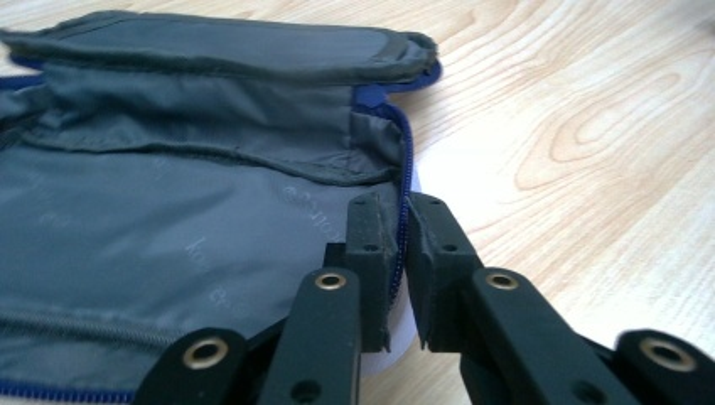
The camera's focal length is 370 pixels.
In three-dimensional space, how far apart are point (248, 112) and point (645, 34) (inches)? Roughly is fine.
11 in
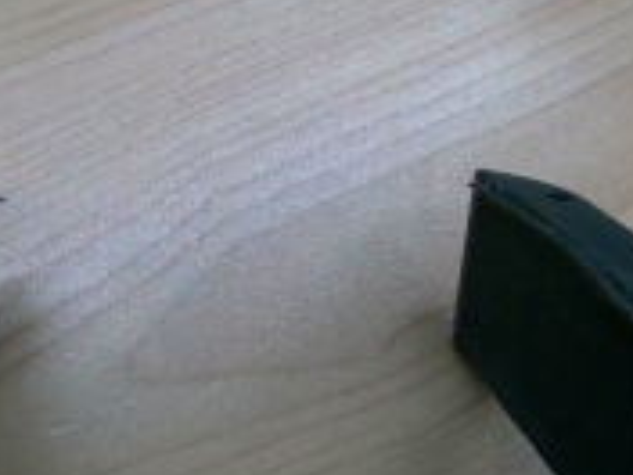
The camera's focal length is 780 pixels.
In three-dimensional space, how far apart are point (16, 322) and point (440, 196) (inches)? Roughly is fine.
3 in
